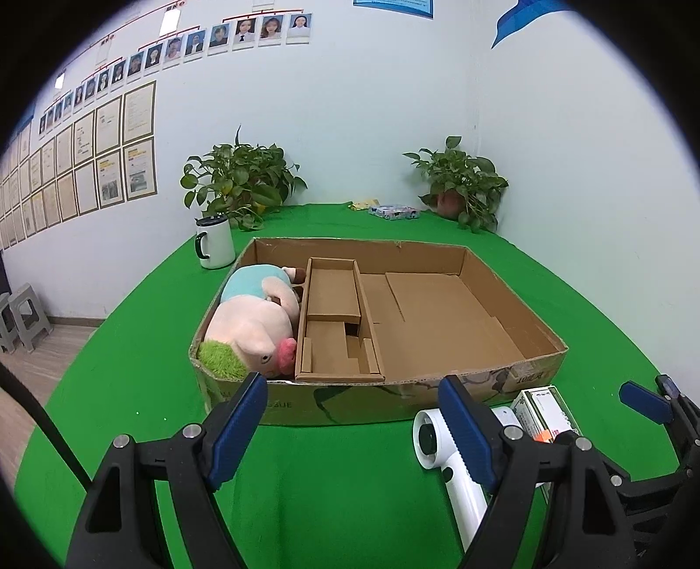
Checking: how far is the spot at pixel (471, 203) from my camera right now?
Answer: About 95.8 centimeters
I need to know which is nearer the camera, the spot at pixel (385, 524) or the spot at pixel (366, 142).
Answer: The spot at pixel (385, 524)
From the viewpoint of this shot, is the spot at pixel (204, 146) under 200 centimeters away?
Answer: Yes
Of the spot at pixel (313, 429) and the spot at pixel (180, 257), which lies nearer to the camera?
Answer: The spot at pixel (313, 429)
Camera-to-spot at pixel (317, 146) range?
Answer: About 102.8 centimeters
